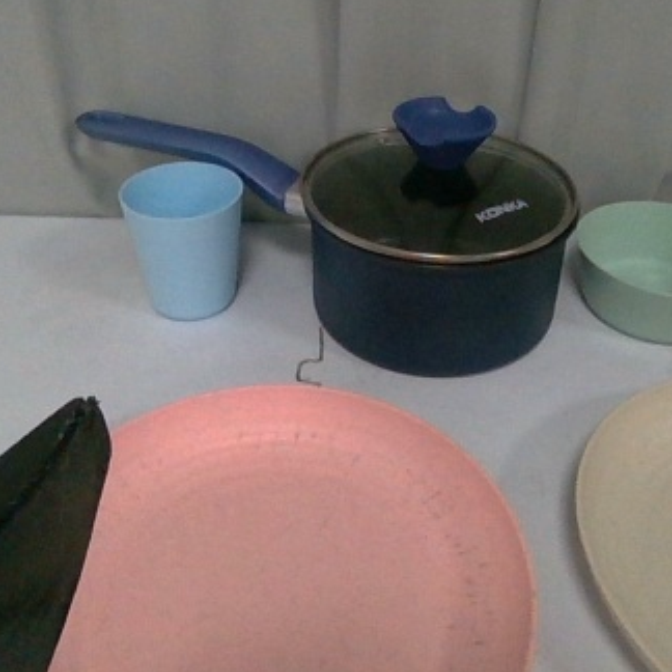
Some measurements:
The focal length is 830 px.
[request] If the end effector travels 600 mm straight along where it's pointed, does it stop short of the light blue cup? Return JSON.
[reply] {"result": false}
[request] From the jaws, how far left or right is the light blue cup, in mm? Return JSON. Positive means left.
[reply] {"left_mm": 102}
